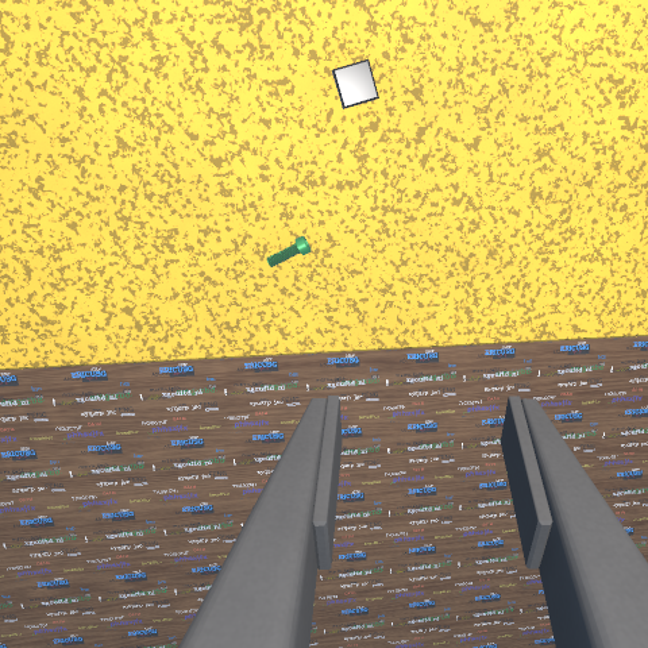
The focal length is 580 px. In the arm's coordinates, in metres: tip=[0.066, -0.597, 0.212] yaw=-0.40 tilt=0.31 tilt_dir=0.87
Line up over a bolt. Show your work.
Bolt: at (290, 251)
Where the gripper would land: (356, 204)
Offset right in the image ≈ -0.045 m
Offset up in the image ≈ -0.031 m
Image right, in the arm's axes = (cos(yaw), sin(yaw)) = (cos(-0.40), sin(-0.40)) = (0.921, -0.389)
Image up, in the arm's axes = (-sin(yaw), cos(yaw)) = (0.389, 0.921)
Move = offset right × image right + offset up × image up = -0.045 × (0.921, -0.389) + (-0.031) × (0.389, 0.921) = (-0.054, -0.011) m
New position = tip + move = (0.066, -0.597) + (-0.054, -0.011) = (0.012, -0.608) m
Length of the move = √((-0.054)² + (-0.011)²) = 0.055 m
Lined up before the move (within 0.02 m)? 0.055 ≥ 0.02, so no
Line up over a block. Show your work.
Block: at (355, 84)
Where the gripper would land: (356, 204)
Offset right in the image ≈ 0.000 m
Offset up in the image ≈ 0.075 m
Image right, in the arm's axes = (cos(yaw), sin(yaw)) = (cos(-0.40), sin(-0.40)) = (0.921, -0.389)
Image up, in the arm's axes = (-sin(yaw), cos(yaw)) = (0.389, 0.921)
Move = offset right × image right + offset up × image up = 0.000 × (0.921, -0.389) + 0.075 × (0.389, 0.921) = (0.029, 0.069) m
New position = tip + move = (0.066, -0.597) + (0.029, 0.069) = (0.095, -0.528) m
Length of the move = √(0.029² + 0.069²) = 0.075 m
Lined up before the move (within 0.02 m)? 0.075 ≥ 0.02, so no
